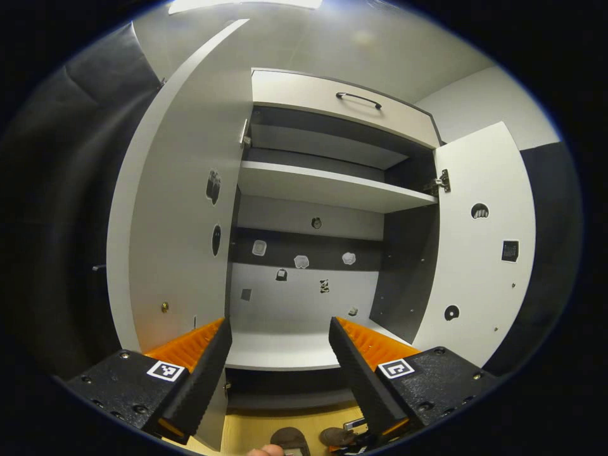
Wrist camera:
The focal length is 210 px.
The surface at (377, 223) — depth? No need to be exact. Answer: 66 centimetres
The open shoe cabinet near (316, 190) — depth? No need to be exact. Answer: 46 centimetres
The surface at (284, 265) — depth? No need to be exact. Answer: 60 centimetres
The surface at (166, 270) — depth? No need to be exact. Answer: 9 centimetres
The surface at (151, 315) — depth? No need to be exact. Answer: 7 centimetres
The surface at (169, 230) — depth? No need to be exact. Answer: 9 centimetres
